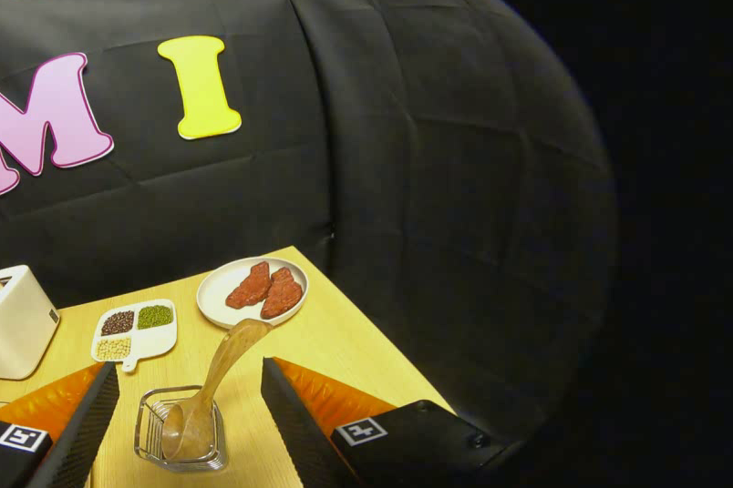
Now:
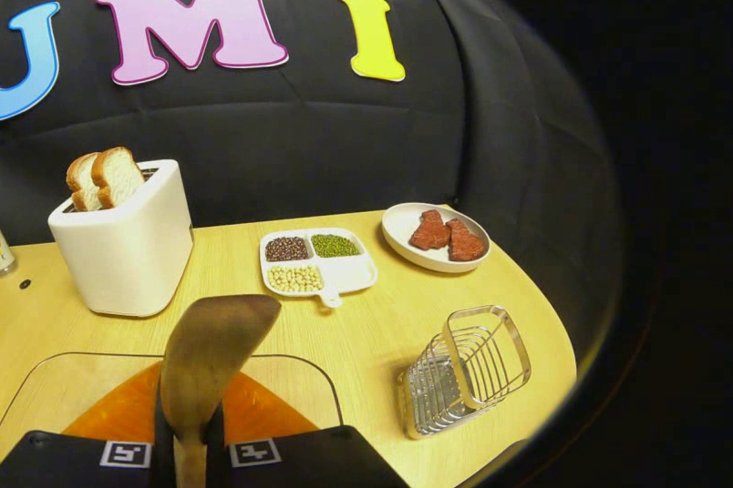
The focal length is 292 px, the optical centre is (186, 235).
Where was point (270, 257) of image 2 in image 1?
[103, 331]
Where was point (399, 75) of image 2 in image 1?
[234, 124]
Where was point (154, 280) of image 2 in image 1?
[17, 359]
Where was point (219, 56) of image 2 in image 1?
[55, 159]
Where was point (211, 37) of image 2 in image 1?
[46, 141]
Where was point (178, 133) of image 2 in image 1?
[40, 230]
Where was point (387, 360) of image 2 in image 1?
hidden
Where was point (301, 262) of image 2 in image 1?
[123, 334]
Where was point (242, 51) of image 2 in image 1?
[74, 149]
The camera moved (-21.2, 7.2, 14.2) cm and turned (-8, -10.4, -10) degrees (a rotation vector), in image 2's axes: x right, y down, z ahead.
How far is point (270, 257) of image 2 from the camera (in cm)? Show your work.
Same point in image 1: (103, 331)
Lens distortion: too large to triangulate
Depth ~ 41.6 cm
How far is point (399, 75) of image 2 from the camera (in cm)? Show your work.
Same point in image 1: (234, 124)
Lens distortion: too large to triangulate
Depth ~ 46.3 cm
